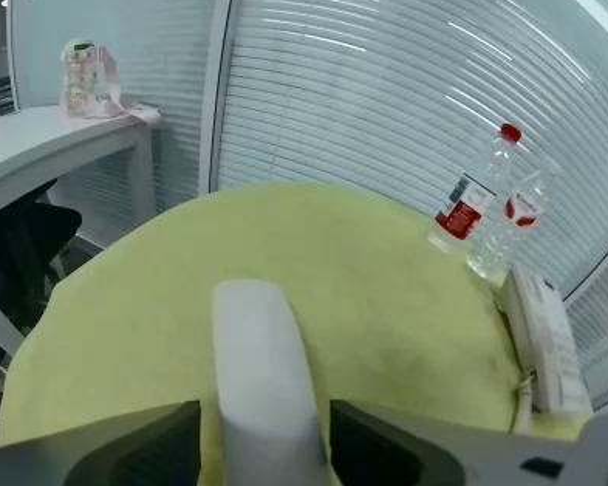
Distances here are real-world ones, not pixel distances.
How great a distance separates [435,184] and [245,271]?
497 mm

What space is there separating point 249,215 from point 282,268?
0.095 m

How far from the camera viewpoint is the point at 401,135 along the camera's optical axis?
0.483 meters

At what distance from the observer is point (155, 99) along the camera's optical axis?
499 mm

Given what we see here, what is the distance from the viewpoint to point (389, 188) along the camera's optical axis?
1.798 feet

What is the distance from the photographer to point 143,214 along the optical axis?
1.997 ft

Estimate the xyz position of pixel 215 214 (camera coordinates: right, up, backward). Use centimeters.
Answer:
(-10.3, 3.6, -26.6)

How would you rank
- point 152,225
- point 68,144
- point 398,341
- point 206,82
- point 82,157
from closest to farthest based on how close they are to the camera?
point 398,341, point 152,225, point 68,144, point 82,157, point 206,82

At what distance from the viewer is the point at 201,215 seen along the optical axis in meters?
0.257

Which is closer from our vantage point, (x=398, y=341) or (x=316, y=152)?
(x=398, y=341)

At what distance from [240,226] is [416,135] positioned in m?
0.433

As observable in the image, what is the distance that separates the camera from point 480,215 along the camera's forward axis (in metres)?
0.344

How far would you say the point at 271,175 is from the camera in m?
0.597

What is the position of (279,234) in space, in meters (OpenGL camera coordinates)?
(-0.028, 0.010, -0.264)

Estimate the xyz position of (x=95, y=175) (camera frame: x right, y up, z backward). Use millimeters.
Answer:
(-701, 269, -623)

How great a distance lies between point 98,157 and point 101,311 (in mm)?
427

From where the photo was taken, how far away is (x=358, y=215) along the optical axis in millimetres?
353

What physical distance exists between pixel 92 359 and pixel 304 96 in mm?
565

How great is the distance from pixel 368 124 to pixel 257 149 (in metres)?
0.263

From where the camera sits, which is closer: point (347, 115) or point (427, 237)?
point (427, 237)

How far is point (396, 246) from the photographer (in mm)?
312

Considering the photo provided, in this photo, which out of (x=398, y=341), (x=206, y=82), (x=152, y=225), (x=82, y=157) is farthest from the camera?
(x=206, y=82)

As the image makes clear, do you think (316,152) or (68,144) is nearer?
(68,144)
